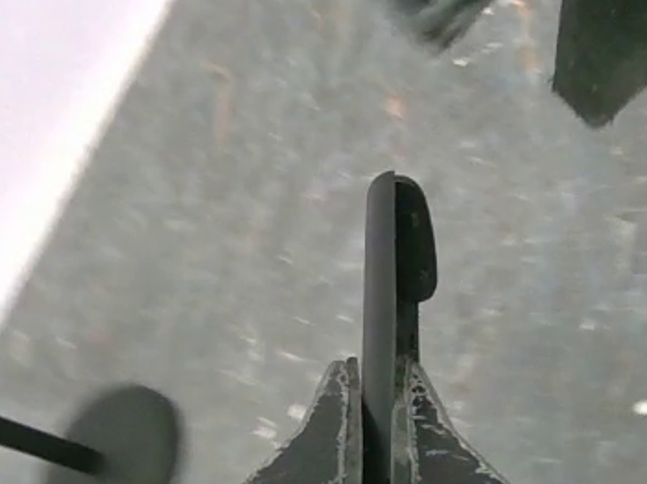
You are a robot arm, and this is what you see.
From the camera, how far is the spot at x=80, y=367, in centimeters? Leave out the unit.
62.7
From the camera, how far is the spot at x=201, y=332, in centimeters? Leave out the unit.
56.9
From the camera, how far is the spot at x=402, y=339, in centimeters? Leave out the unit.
14.0
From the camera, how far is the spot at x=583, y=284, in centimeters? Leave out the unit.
41.9
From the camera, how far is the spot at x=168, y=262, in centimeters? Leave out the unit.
63.4
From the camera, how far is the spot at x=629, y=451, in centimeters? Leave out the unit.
35.9
